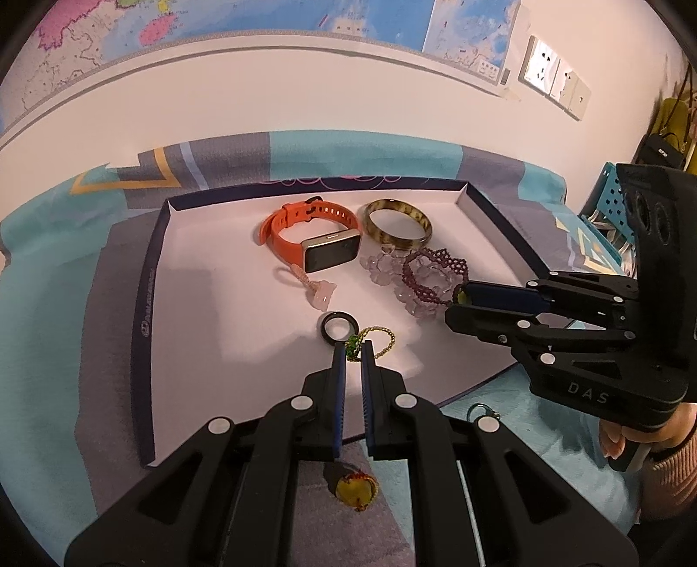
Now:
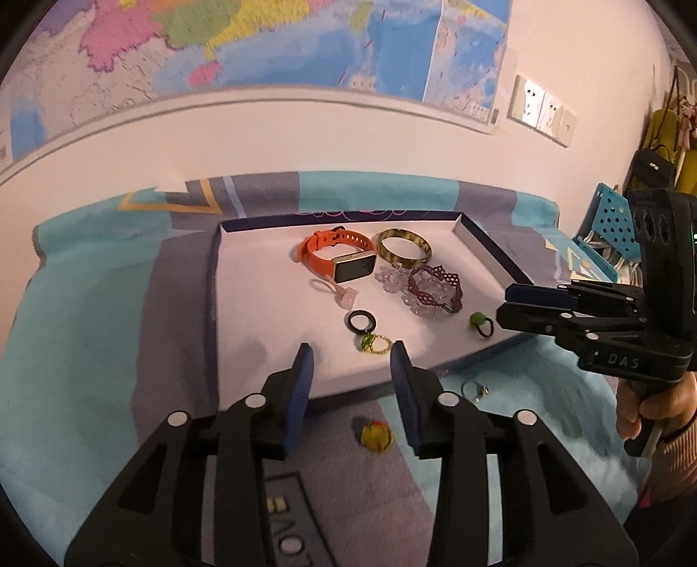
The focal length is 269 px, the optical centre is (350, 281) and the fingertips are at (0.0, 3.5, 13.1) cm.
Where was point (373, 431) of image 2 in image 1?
[352, 484]
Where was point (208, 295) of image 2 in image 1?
[143, 294]
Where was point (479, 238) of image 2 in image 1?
[488, 214]
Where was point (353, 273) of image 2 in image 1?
[330, 259]
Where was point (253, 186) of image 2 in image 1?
[215, 151]
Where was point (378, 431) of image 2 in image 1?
[358, 484]
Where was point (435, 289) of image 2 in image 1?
[437, 279]
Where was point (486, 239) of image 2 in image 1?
[497, 214]
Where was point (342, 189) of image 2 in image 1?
[323, 151]
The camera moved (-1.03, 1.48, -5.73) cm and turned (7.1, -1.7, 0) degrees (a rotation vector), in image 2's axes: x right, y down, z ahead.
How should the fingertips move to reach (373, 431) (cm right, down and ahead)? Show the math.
Match in image 1: (352, 484)
Lens distortion: too large to triangulate
Estimated depth ≈ 14.1 cm
Right of the camera ≈ 1.3 cm
Down from the camera ≈ 8.9 cm
Offset = (right, down, depth) − fingertips = (1.3, 8.9, 14.1) − (0.0, 3.5, 13.1) = (1.3, 5.4, 1.0) cm
Between the fingers? no
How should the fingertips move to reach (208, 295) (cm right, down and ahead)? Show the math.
Match in image 1: (143, 294)
Lens distortion: too large to triangulate
Estimated depth ≈ 17.1 cm
Right of the camera ≈ -10.1 cm
Down from the camera ≈ 1.0 cm
Offset = (right, down, depth) − fingertips = (-10.1, 1.0, 17.1) − (0.0, 3.5, 13.1) = (-10.1, -2.5, 4.0) cm
Between the fingers? no
